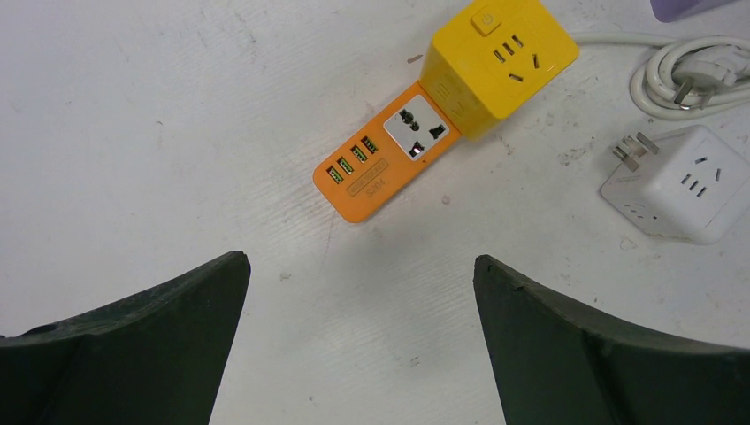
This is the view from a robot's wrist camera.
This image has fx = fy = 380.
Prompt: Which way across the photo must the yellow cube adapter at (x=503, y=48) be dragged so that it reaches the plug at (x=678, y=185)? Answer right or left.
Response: Right.

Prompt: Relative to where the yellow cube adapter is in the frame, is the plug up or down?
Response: Down.

